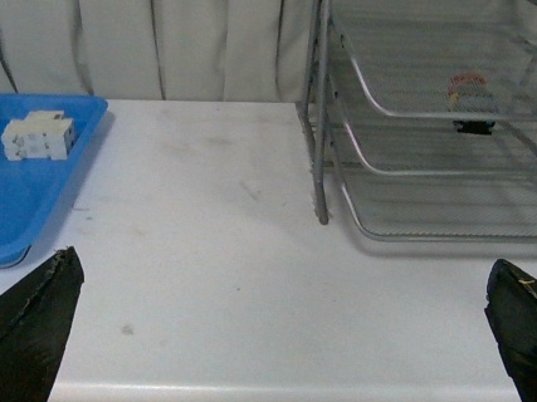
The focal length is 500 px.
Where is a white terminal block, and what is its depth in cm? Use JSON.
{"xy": [43, 135], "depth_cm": 60.3}
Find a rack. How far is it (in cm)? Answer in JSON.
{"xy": [484, 151], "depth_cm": 63.2}
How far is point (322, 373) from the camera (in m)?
0.366
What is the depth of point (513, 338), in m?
0.090
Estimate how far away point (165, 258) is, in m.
0.471
